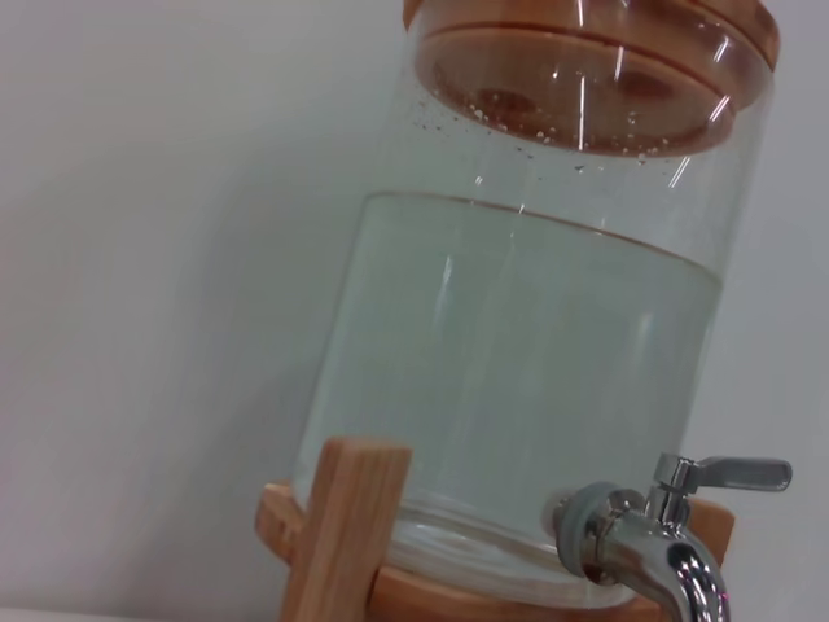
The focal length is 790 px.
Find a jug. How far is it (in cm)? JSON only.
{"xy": [571, 141], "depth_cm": 28.3}
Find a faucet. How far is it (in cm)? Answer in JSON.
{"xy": [617, 537], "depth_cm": 25.1}
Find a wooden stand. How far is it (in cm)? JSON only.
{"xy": [334, 543], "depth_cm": 23.6}
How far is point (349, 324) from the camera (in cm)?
30.2
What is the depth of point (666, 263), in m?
0.28
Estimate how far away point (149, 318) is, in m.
0.41
